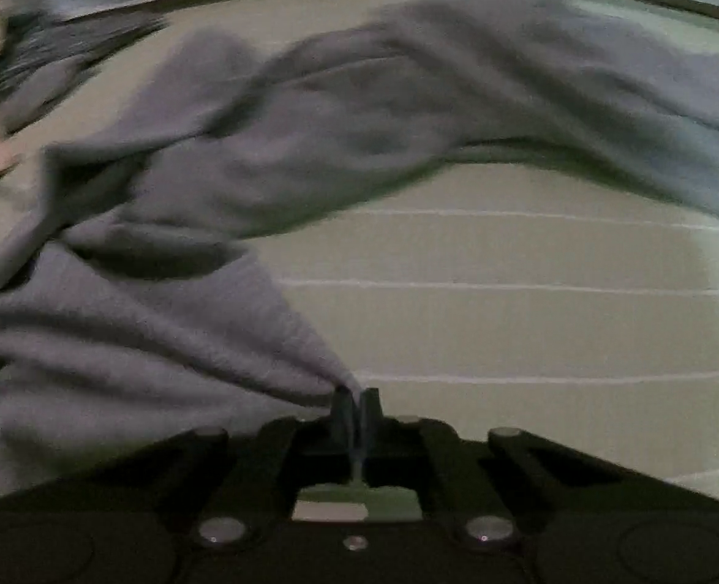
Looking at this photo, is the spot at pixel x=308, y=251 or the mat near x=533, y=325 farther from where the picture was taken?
That would be the spot at pixel x=308, y=251.

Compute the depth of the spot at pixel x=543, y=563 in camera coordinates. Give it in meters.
Its depth is about 0.047 meters.

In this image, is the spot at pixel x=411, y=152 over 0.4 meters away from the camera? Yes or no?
No.

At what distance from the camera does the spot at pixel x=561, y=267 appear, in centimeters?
Estimated at 22.6 centimeters.

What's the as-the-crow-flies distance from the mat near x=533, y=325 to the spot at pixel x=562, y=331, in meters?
Looks like 0.015 meters.

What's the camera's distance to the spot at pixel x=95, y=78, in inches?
17.0 inches or so.

